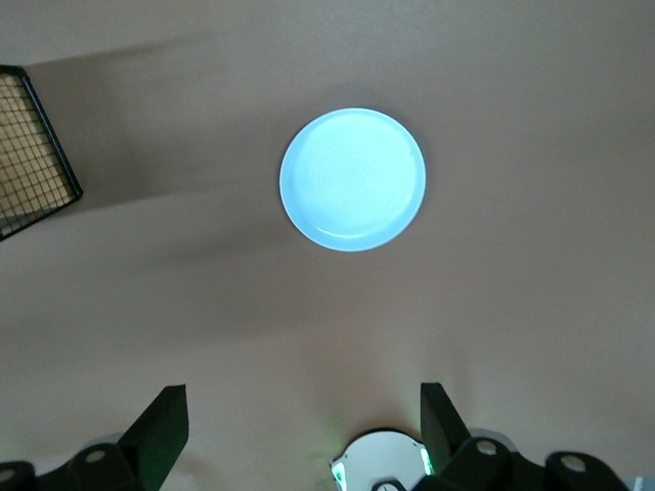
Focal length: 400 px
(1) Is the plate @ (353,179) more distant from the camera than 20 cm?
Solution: yes
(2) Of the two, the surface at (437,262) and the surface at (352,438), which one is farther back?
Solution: the surface at (352,438)
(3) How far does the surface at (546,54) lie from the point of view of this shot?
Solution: 47.0 cm
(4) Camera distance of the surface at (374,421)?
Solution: 70.0 cm
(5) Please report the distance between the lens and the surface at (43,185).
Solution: 44.7 cm
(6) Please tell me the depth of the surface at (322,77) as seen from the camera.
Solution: 46.9 cm
